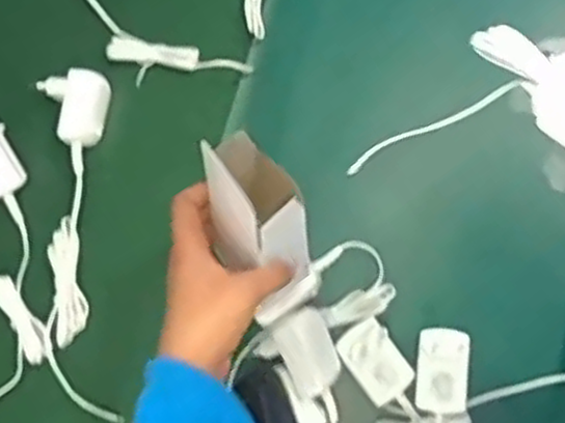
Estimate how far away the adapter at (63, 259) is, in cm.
61.9
